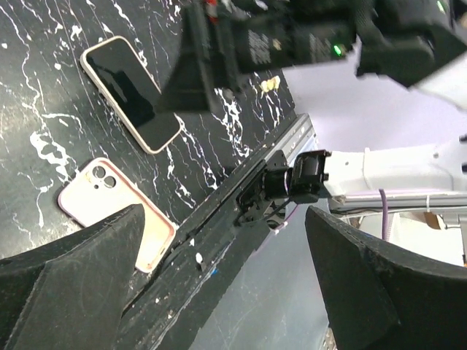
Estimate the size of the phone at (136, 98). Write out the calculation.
True size ≈ 15.2 cm
Opposite edges: (98, 44), (168, 143)
Size in pixels = √((168 - 98)² + (143 - 44)²) = 121 px
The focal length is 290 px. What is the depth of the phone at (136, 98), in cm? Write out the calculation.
Distance = focal length · true size / size in pixels = 290 · 15.2 / 121 = 36.4 cm
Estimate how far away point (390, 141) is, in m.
0.706
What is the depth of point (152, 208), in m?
0.392
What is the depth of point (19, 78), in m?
0.292
